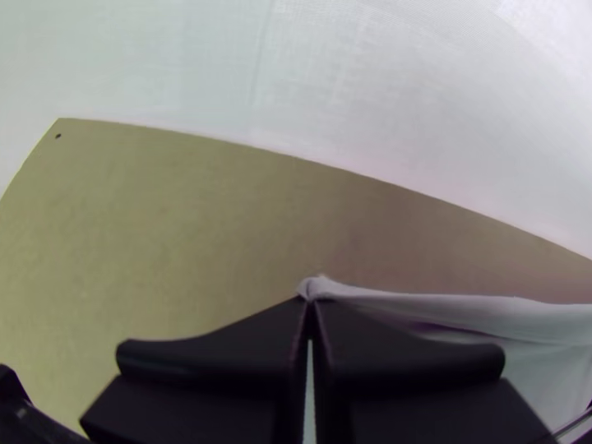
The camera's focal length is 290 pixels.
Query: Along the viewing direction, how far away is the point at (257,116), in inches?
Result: Somewhere near 8.9 inches.
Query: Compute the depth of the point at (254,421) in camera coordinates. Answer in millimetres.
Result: Roughly 33 millimetres.
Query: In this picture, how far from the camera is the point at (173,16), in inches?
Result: Around 6.0 inches.
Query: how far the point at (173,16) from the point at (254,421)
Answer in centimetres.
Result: About 23.0 centimetres, straight-line.
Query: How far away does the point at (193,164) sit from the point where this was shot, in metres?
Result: About 0.205 metres.
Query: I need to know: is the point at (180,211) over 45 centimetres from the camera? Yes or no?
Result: no
